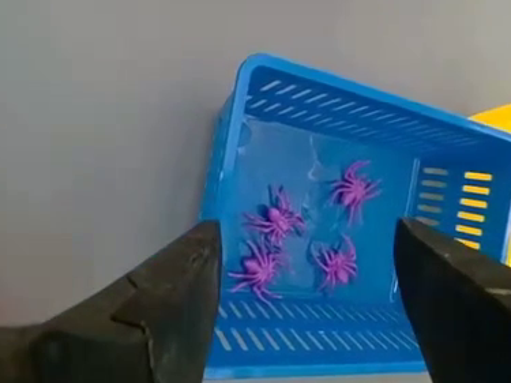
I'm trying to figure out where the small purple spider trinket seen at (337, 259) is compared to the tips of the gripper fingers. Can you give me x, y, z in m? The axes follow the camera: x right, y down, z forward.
[0.028, 0.027, 0.124]
